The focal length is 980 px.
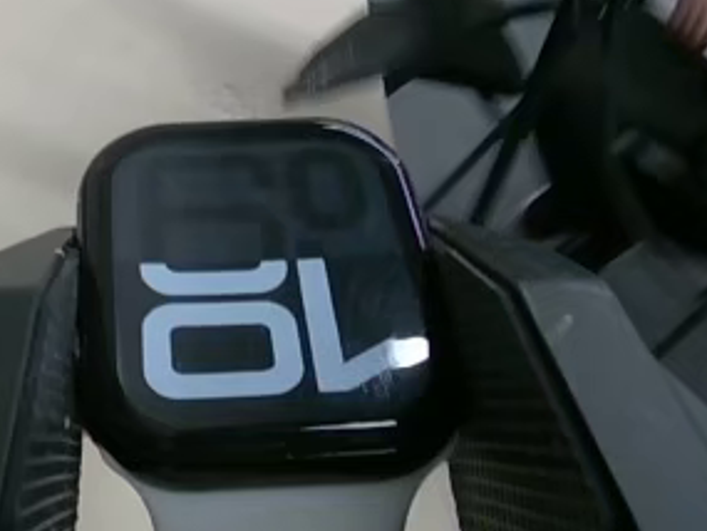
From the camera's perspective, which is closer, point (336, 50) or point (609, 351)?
point (609, 351)

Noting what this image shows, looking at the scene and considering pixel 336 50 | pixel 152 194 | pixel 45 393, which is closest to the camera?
pixel 45 393

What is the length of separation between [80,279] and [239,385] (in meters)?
0.020

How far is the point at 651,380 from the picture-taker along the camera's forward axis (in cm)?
7.2

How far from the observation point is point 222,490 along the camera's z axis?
0.086 meters

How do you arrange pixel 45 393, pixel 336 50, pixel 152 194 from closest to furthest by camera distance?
pixel 45 393
pixel 152 194
pixel 336 50

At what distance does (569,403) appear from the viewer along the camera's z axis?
0.070m

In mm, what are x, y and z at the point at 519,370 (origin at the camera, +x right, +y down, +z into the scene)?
(12, 8, 78)

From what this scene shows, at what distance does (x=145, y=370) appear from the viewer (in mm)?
85

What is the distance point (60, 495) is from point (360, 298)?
3.2 cm

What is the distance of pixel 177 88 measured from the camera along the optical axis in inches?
12.81

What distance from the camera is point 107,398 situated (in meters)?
0.084

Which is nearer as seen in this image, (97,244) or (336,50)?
(97,244)

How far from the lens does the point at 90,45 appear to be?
31.5cm

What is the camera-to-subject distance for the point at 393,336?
0.091 m

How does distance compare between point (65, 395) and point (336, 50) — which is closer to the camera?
point (65, 395)

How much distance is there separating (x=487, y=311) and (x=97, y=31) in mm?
270

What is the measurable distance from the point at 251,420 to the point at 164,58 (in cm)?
27.1

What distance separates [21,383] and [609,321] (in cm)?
4.4

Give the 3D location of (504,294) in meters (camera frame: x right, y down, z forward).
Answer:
(0.012, 0.002, 0.083)

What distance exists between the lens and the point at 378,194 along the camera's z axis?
0.331 feet

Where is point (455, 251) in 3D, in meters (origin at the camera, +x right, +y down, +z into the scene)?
(0.009, -0.001, 0.096)
